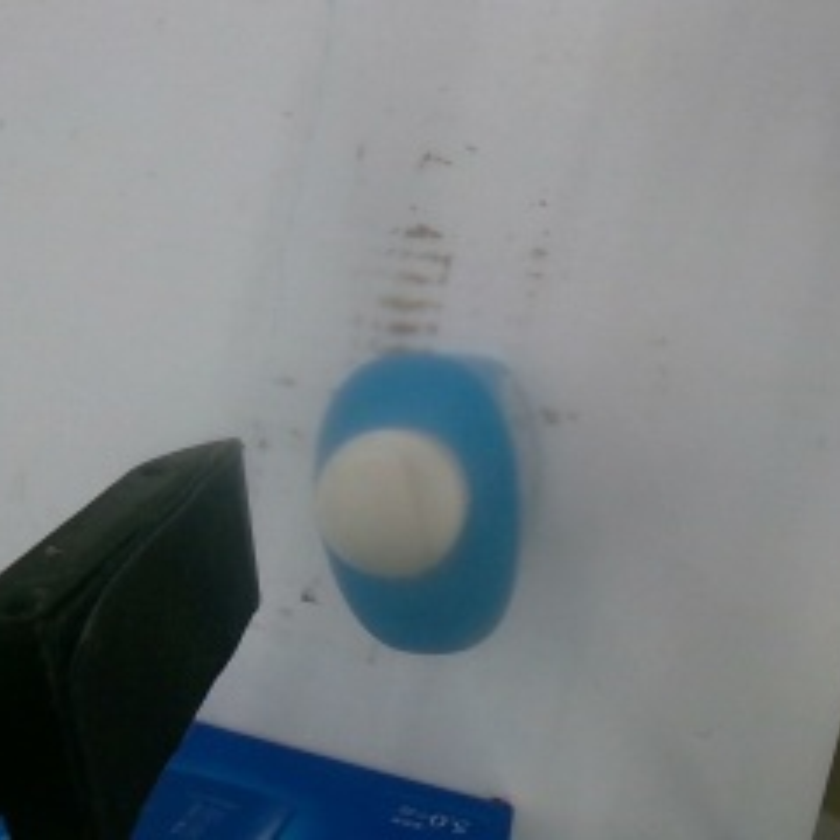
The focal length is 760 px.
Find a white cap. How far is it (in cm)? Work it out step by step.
Pixel: (390, 481)
Opposite edges: (316, 504), (467, 504)
Size in pixels = 467 − 316 = 151 px
Real size ≈ 3.3 cm
Depth = focal length × real size ÷ size in pixels = 760 × 3.3 ÷ 151 = 16.6 cm
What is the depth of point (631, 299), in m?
0.347
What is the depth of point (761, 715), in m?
0.352
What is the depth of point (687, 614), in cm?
35.2
